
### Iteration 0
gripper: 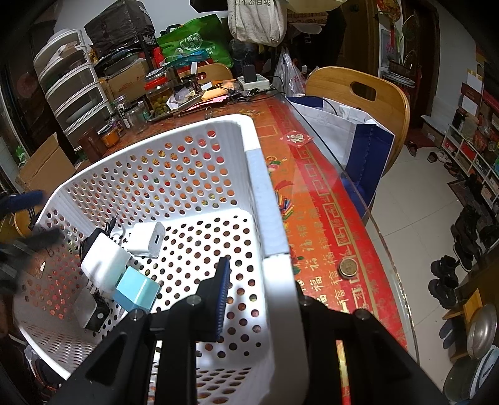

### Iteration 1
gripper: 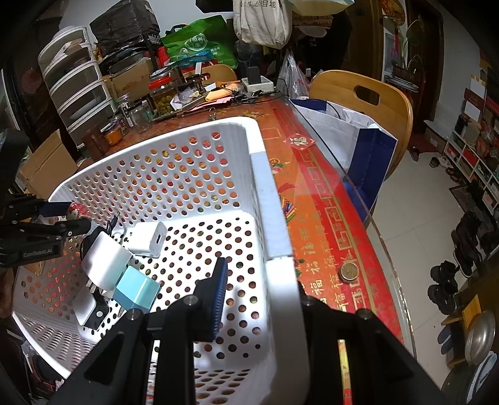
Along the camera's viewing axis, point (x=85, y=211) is 0.220 m out.
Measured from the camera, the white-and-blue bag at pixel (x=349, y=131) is 0.396 m away.
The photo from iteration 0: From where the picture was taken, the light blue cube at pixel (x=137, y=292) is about 0.160 m away.
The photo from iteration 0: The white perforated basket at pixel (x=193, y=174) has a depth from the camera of 0.204 m.
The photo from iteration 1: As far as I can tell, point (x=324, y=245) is 0.207 m from the camera.
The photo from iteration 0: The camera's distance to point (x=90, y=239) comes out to 0.214 m.
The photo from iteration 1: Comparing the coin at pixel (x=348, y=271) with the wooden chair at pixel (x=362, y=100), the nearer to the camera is the coin.
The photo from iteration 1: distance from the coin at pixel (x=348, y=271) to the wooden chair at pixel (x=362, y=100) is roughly 0.561 m
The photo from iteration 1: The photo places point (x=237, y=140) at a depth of 0.168 m.
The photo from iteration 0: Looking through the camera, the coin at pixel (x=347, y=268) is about 0.178 m away.
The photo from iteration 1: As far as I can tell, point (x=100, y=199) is 0.215 m from the camera.
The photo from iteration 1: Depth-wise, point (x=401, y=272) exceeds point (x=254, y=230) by 0.596 m.
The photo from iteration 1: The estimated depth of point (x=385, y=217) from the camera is 1.053 m.
